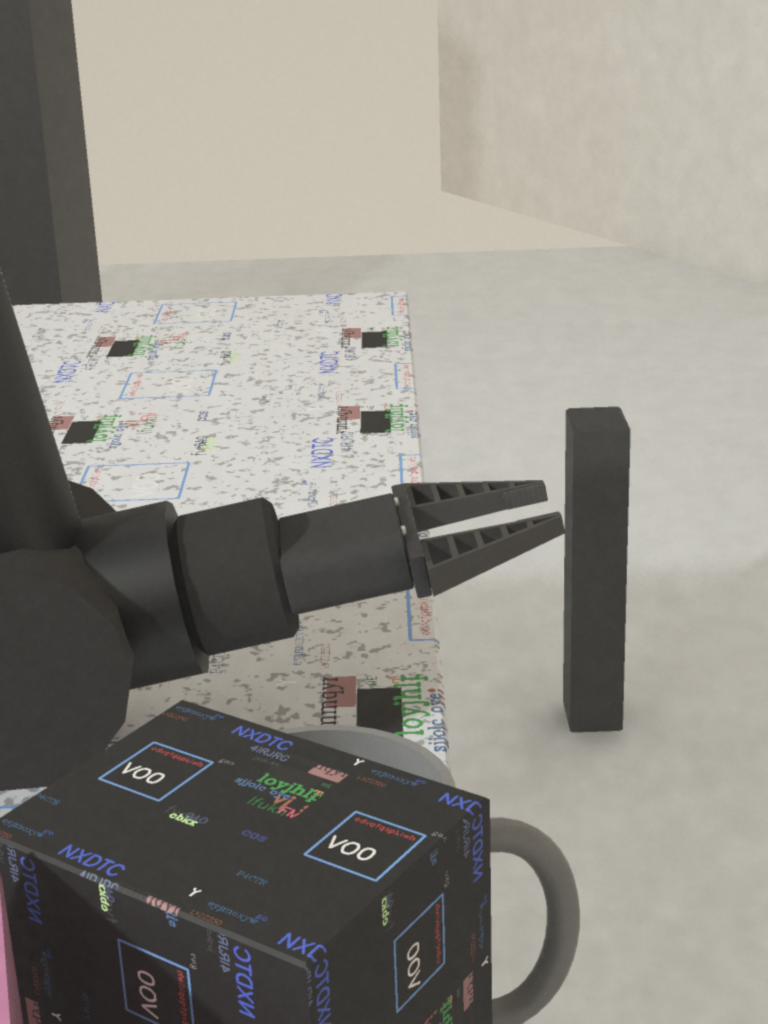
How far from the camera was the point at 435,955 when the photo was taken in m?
0.34

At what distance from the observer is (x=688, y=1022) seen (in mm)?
1592

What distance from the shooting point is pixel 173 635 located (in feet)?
2.04

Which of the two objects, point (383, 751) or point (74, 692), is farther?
point (74, 692)

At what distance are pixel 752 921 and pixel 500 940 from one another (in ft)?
0.90

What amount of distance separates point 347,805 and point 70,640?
0.931 feet

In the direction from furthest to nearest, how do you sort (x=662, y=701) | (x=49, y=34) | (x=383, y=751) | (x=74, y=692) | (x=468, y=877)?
(x=49, y=34)
(x=662, y=701)
(x=74, y=692)
(x=383, y=751)
(x=468, y=877)

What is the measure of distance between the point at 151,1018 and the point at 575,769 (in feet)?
5.74

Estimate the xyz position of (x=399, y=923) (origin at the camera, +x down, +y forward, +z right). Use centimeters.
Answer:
(8.2, 32.0, 0.3)

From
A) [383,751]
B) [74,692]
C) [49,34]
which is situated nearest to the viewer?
[383,751]

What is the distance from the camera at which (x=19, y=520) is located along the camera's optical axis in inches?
23.81

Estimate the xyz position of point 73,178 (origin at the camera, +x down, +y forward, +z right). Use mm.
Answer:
(-647, 3110, -603)

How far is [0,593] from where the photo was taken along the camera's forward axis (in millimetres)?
593

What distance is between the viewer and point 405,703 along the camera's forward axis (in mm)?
720

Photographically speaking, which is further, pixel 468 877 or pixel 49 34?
pixel 49 34

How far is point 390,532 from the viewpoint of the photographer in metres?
0.63

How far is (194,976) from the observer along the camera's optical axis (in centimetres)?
31.3

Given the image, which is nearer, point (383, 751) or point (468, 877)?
point (468, 877)

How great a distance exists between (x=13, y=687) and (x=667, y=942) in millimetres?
1250

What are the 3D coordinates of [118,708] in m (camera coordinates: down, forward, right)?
(0.076, 0.616, -0.102)

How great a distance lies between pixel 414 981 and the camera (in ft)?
1.08

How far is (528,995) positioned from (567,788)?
153.9 cm

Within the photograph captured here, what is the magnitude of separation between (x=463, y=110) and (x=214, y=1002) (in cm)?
521.7
